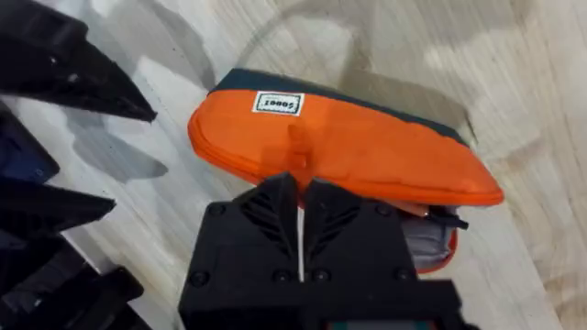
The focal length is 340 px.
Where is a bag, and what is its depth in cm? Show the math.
Location: (339, 150)
Endpoints: (193, 114), (493, 177)
Size in pixels = √((493 - 193)² + (177 - 114)²) = 307 px
Actual size ≈ 22.1 cm
Depth = focal length × actual size / size in pixels = 340 × 22.1 / 307 = 24.5 cm
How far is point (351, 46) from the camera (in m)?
0.269
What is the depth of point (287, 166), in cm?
22.4
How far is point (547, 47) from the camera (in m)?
0.250
